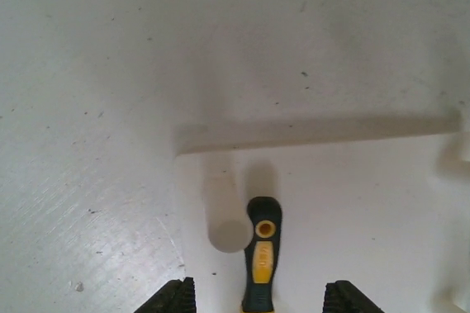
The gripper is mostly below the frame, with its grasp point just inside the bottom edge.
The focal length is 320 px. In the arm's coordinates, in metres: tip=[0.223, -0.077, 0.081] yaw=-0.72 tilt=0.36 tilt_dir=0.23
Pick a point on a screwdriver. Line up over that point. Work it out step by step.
Screwdriver: pixel (260, 260)
Where the gripper would land: (242, 247)
Gap right in the picture ≈ 0.007 m
Gap up in the picture ≈ -0.005 m
Picture right, in the arm's axes = (cos(yaw), sin(yaw)) = (cos(-0.72), sin(-0.72)) = (0.752, -0.659)
Picture up, in the arm's axes = (-sin(yaw), cos(yaw)) = (0.659, 0.752)
Move = gap right * picture right + gap up * picture up = 0.007 * (0.752, -0.659) + (-0.005) * (0.659, 0.752) = (0.002, -0.008) m
Goal = tip + move = (0.223, -0.077) + (0.002, -0.008) = (0.225, -0.085) m
Distance to move = sqrt(0.002^2 + (-0.008)^2) = 0.008 m
Lined up before moving (within 0.02 m)? 0.008 < 0.02, so yes
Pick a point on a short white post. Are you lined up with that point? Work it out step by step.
Short white post: pixel (225, 219)
Where the gripper would land: (242, 247)
Gap right in the picture ≈ -0.011 m
Gap up in the picture ≈ 0.023 m
Picture right, in the arm's axes = (cos(yaw), sin(yaw)) = (cos(-0.72), sin(-0.72)) = (0.752, -0.659)
Picture up, in the arm's axes = (-sin(yaw), cos(yaw)) = (0.659, 0.752)
Move = gap right * picture right + gap up * picture up = -0.011 * (0.752, -0.659) + 0.023 * (0.659, 0.752) = (0.007, 0.025) m
Goal = tip + move = (0.223, -0.077) + (0.007, 0.025) = (0.230, -0.052) m
Distance to move = sqrt(0.007^2 + 0.025^2) = 0.026 m
Lined up (within 0.02 m)? 0.026 >= 0.02, so no
